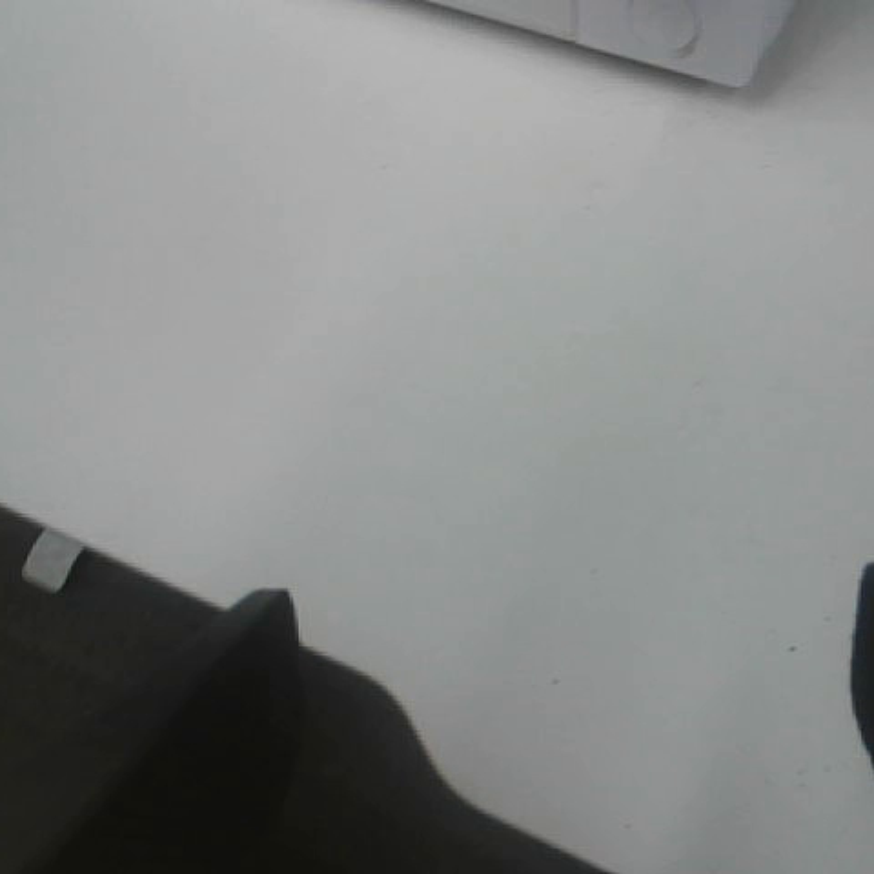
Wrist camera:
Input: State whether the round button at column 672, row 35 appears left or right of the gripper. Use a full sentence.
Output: In this image, the round button at column 672, row 35 sits on the gripper's right.
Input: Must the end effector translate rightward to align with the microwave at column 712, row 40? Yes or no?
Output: yes
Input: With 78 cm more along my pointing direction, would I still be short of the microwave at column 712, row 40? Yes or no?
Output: no
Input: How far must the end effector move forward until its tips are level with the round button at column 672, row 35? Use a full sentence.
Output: The approach depth from the fingertips to the round button at column 672, row 35 is about 14.5 in.
